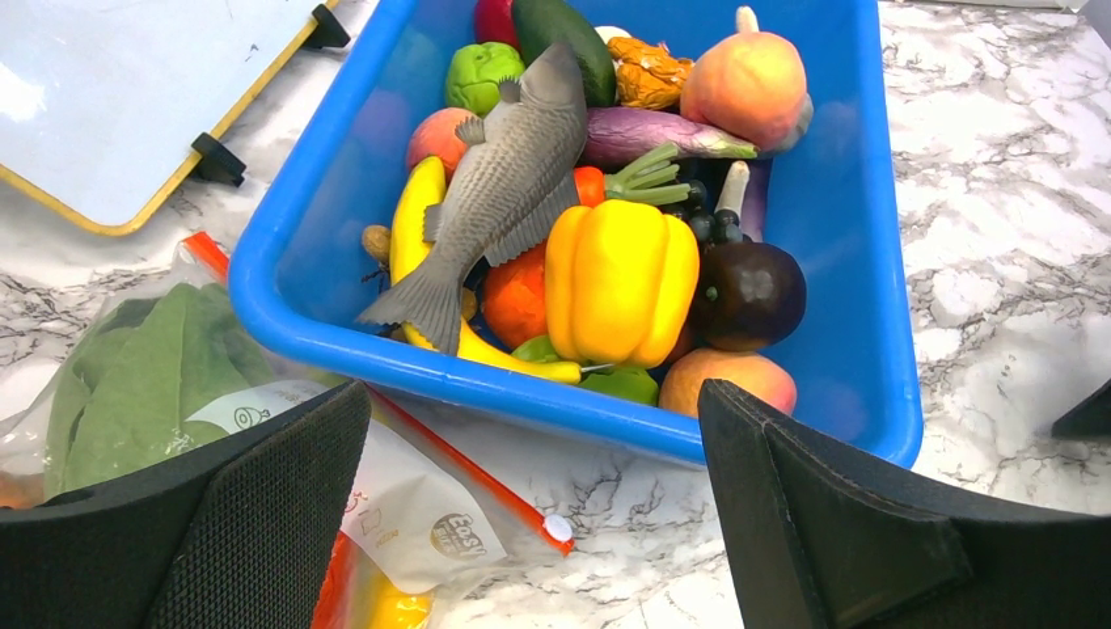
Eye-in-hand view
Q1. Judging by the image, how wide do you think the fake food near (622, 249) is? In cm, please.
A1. 7.5 centimetres

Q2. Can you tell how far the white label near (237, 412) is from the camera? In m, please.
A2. 0.228 metres

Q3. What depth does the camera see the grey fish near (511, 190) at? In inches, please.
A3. 12.4 inches

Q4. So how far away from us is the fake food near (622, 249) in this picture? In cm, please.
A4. 26.8 centimetres

